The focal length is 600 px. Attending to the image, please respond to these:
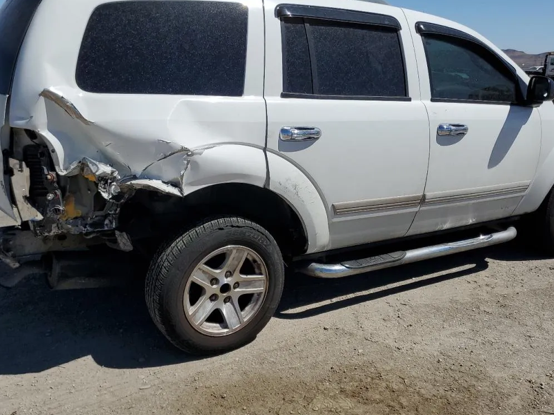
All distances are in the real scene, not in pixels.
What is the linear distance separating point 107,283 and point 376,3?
8.58ft

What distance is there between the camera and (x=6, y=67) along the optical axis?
127 inches

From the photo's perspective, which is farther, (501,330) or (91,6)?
(501,330)

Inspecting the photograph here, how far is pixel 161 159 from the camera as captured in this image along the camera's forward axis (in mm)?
3176

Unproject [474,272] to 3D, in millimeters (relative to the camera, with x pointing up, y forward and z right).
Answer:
(-560, 5186, 1703)

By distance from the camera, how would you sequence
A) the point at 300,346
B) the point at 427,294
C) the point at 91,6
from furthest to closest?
the point at 427,294 > the point at 300,346 > the point at 91,6

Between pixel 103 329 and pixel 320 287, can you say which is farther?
pixel 320 287

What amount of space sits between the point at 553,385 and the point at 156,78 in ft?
9.30

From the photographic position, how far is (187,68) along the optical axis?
3.37 m

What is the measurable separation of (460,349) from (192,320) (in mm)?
1703

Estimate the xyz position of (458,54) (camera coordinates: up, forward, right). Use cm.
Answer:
(116, 452, 138)

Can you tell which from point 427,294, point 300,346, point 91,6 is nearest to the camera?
point 91,6

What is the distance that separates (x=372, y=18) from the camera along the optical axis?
407cm

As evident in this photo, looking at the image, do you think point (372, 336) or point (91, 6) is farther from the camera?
point (372, 336)

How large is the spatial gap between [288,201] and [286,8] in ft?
3.93

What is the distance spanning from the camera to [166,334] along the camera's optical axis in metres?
3.46

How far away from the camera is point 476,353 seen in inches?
150

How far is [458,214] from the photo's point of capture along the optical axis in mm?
4653

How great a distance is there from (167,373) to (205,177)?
1.15 m

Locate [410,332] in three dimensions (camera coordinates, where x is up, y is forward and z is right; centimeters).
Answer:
(-84, 405, 89)

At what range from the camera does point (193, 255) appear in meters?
3.37

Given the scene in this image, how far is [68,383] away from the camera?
336cm

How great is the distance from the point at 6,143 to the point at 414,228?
110 inches
